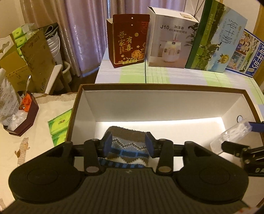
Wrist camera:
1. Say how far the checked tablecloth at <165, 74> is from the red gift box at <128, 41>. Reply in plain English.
15.2 centimetres
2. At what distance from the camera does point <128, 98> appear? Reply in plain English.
About 19.8 centimetres from the camera.
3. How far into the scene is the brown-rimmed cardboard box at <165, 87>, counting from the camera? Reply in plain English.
Somewhere near 18.3 centimetres.
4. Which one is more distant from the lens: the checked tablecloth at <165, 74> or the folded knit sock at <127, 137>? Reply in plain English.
The checked tablecloth is the more distant one.
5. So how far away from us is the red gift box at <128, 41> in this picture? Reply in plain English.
31.6 centimetres from the camera.
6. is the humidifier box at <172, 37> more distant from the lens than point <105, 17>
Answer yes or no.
No
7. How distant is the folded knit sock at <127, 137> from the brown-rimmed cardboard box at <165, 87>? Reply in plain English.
Estimated: 11.2 centimetres.
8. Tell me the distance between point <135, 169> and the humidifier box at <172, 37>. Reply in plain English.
I get 34.9 centimetres.
